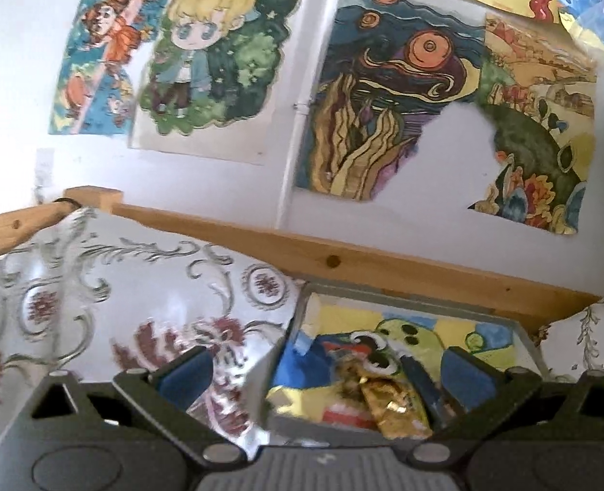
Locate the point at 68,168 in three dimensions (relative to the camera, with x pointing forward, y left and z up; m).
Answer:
(0.611, 0.486, 0.164)

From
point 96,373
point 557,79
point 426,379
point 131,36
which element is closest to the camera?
point 96,373

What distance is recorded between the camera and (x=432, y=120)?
0.53 meters

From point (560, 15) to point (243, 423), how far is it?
0.81 metres

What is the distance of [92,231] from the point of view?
37.8 centimetres

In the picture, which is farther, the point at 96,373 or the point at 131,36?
the point at 131,36

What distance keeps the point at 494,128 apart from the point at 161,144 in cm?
57.0

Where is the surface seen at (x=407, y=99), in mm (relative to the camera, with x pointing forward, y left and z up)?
(523, -166, 237)

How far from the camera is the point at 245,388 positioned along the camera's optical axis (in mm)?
342

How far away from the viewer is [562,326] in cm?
43.0

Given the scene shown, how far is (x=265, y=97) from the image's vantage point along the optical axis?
0.55 m

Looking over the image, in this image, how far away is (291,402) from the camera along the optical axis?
0.30 m

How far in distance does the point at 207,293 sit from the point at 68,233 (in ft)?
0.64

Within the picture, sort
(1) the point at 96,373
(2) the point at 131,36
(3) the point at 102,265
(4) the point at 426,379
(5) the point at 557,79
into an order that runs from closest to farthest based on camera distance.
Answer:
(1) the point at 96,373
(3) the point at 102,265
(4) the point at 426,379
(5) the point at 557,79
(2) the point at 131,36

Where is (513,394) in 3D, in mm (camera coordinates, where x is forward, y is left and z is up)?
(74, -54, -38)

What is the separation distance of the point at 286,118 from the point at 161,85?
241 millimetres

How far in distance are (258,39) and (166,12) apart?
8.05 inches

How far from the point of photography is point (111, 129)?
22.96 inches

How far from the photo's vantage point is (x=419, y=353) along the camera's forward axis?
1.492ft

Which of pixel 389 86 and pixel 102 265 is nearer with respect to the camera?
pixel 102 265

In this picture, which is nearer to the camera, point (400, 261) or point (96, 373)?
point (96, 373)

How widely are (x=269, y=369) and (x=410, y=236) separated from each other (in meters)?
0.33

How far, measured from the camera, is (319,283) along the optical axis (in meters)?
0.53
